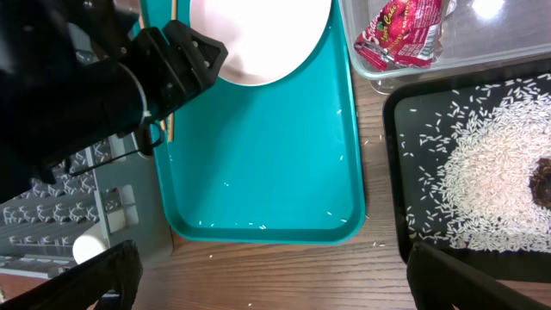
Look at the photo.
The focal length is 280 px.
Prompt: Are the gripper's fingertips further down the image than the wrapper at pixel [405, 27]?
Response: Yes.

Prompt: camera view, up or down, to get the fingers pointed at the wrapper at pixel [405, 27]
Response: Up in the wrist-cam view.

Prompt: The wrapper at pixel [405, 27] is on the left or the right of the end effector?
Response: Right, no doubt.

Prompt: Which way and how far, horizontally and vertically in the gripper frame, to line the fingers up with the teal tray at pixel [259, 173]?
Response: The sideways and vertical offset from the gripper's axis to the teal tray at pixel [259, 173] is 20 mm to the left and 108 mm down.

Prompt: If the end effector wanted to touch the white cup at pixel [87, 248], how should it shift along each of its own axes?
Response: The gripper should go 253 mm to the left, 201 mm down and 214 mm forward.

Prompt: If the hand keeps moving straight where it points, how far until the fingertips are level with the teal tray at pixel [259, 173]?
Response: Approx. 258 mm.

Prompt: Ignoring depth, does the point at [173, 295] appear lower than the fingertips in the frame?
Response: Yes.

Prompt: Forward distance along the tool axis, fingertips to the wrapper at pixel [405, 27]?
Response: About 169 mm.

